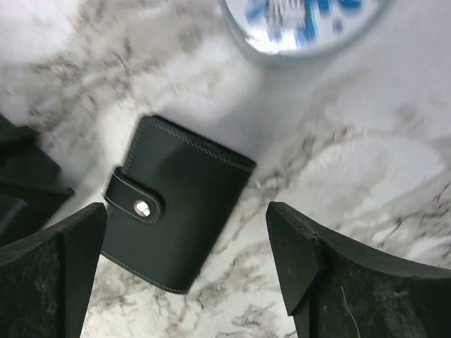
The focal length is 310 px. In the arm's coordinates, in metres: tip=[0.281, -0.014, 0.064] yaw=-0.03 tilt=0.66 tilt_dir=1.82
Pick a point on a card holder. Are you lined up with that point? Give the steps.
Card holder: at (177, 184)
Where the gripper would land, going straight down: (200, 188)
Gap right in the image ≈ -0.015 m
Gap up in the image ≈ 0.001 m
Image right, in the arm's axes = (cos(yaw), sin(yaw)) = (cos(-0.03), sin(-0.03)) = (1.000, -0.030)
Image up, in the arm's axes = (-sin(yaw), cos(yaw)) = (0.030, 1.000)
Move = gap right · image right + gap up · image up = -0.015 · (1.000, -0.030) + 0.001 · (0.030, 1.000) = (-0.015, 0.001) m
Goal = tip + move = (0.281, -0.014) + (-0.015, 0.001) = (0.266, -0.013) m
Distance to move = √((-0.015)² + 0.001²) = 0.015 m
Lined up (within 0.02 m)? 0.015 < 0.02, so yes
